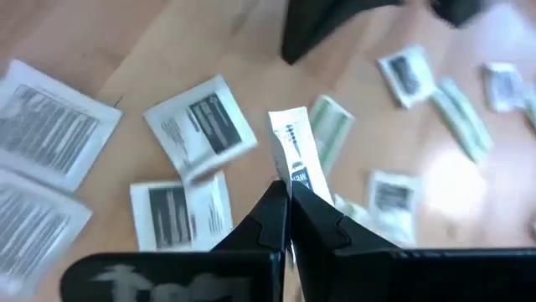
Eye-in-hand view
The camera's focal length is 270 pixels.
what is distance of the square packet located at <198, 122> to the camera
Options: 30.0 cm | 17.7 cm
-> 17.7 cm
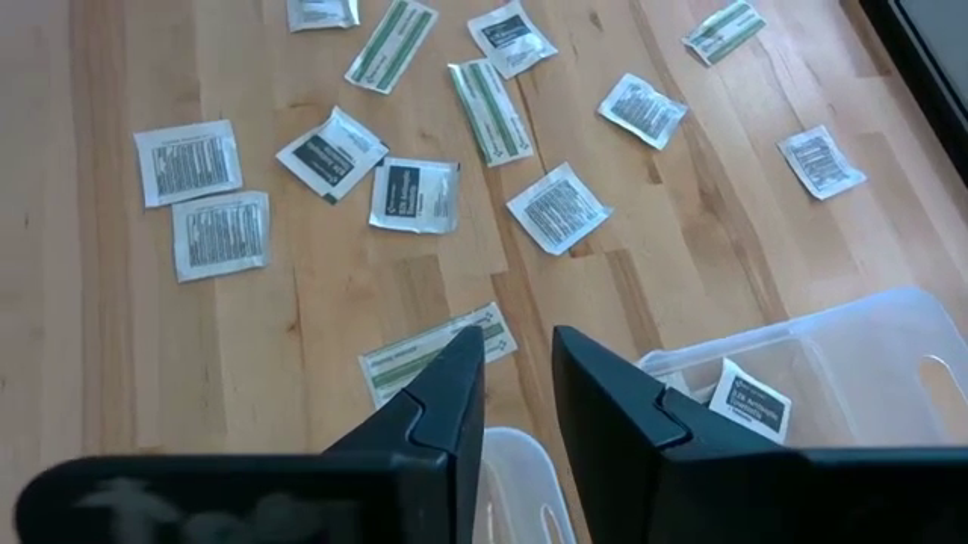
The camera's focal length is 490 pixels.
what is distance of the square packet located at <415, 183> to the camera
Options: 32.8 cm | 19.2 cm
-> 32.8 cm
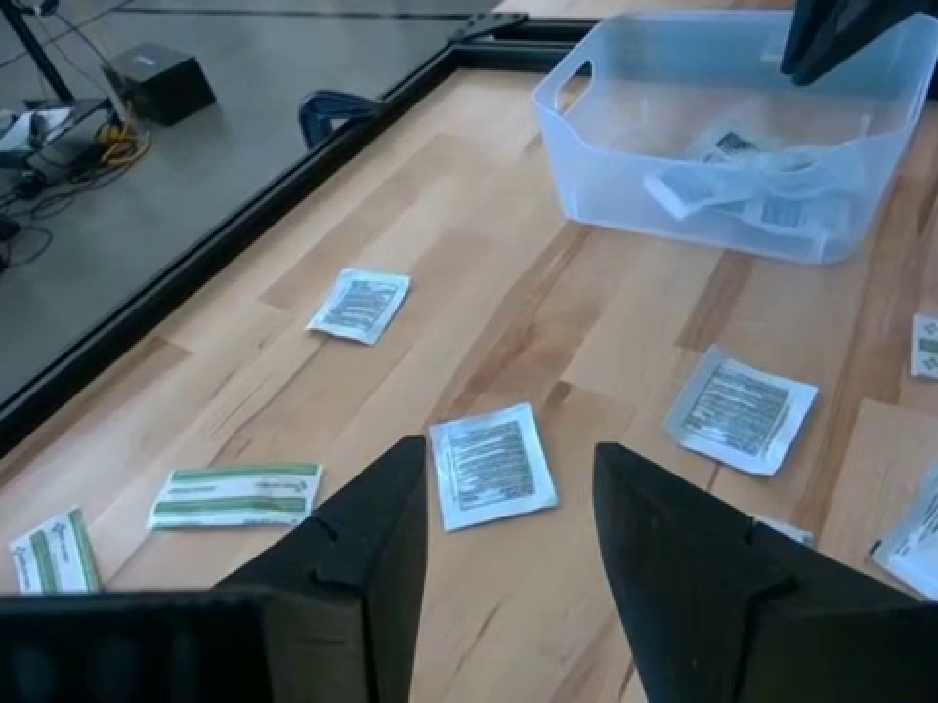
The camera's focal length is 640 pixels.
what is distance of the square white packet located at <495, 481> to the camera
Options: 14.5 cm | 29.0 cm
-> 29.0 cm
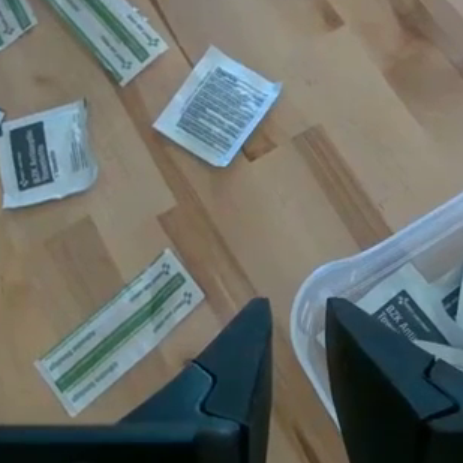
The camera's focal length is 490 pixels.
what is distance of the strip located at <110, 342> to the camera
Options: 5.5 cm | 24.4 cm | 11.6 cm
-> 24.4 cm
